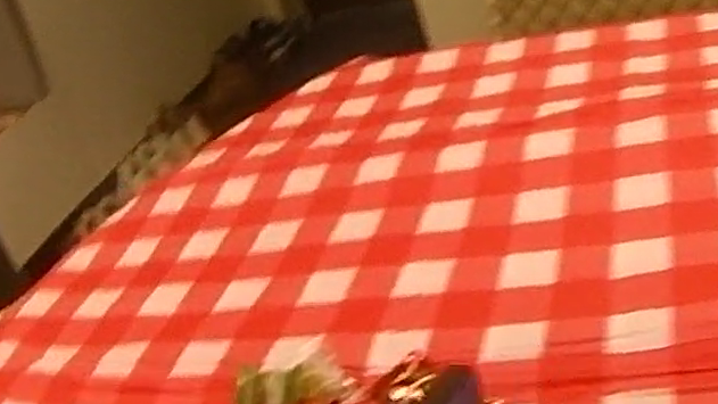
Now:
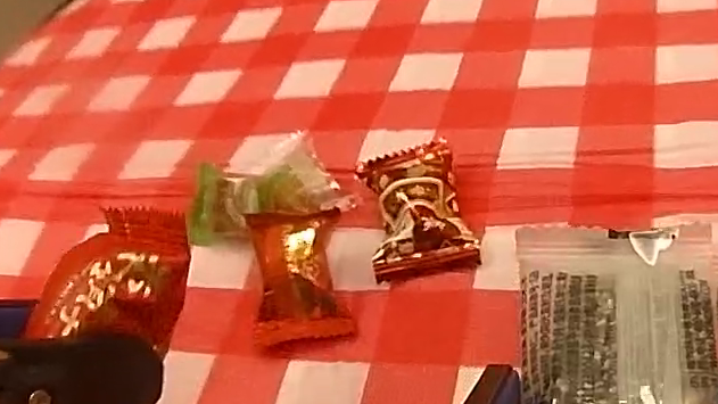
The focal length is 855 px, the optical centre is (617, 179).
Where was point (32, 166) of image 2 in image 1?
[94, 363]
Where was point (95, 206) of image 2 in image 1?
[152, 398]
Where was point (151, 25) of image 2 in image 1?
[188, 236]
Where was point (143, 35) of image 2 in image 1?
[182, 246]
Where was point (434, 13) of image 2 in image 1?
[429, 222]
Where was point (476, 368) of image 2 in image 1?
out of view
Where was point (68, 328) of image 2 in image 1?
out of view
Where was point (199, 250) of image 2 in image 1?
out of view
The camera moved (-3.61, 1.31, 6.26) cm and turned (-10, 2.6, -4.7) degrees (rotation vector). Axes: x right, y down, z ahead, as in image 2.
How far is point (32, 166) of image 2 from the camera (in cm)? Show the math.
Match in image 1: (94, 363)
Lens distortion: too large to triangulate
Depth: about 32.3 cm
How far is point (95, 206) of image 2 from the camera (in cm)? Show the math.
Match in image 1: (152, 398)
Lens distortion: too large to triangulate
Depth: about 29.8 cm
